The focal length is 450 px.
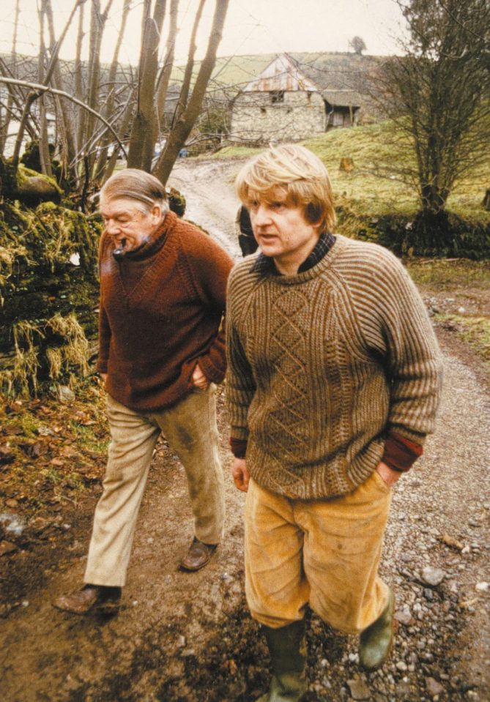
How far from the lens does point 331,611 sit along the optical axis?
6.01 feet

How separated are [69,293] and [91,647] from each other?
293 centimetres

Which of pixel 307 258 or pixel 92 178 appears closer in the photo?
pixel 307 258

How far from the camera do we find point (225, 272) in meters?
2.32

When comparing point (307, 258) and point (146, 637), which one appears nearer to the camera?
point (307, 258)

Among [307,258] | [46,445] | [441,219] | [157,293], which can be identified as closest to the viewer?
[307,258]

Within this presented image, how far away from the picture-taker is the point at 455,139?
10.1 meters

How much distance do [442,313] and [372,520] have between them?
7.00 metres

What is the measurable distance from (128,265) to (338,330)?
126cm

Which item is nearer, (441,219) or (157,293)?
(157,293)

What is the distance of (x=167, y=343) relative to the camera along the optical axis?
2336mm

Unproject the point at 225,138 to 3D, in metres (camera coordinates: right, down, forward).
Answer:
(-0.24, -2.59, 5.51)

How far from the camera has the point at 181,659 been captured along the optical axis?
2.23 meters

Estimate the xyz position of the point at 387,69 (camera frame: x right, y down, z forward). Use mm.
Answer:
(3345, -6620, 10641)

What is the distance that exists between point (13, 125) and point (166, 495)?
11808 millimetres

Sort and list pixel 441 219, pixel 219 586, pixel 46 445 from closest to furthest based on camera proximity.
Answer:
1. pixel 219 586
2. pixel 46 445
3. pixel 441 219

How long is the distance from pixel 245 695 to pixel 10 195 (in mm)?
4022

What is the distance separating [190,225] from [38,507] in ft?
7.32

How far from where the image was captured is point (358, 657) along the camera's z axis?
7.30 ft

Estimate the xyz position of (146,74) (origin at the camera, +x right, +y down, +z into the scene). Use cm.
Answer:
(-91, -257, 419)

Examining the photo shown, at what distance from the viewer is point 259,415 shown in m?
1.75

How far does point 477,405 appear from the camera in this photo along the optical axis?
492 cm

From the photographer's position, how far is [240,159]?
84.8ft
